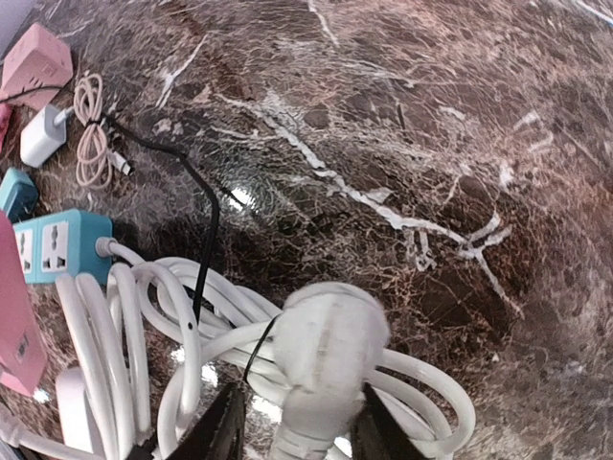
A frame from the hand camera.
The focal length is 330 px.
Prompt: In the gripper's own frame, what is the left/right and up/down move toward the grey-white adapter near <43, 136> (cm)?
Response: Left by 22.1 centimetres and up by 6.7 centimetres

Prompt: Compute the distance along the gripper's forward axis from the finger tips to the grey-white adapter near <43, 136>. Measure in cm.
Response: 16.8 centimetres

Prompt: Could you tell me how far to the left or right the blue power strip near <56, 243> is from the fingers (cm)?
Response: Left by 16.8 centimetres

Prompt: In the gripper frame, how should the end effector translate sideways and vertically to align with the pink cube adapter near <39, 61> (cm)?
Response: Left by 24.8 centimetres and up by 13.9 centimetres

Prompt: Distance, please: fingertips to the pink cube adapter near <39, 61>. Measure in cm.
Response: 35.0 centimetres

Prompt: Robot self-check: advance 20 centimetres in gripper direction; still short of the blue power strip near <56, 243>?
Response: No

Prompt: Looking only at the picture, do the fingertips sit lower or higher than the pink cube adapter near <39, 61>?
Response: Lower

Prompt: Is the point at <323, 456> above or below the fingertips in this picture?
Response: Below

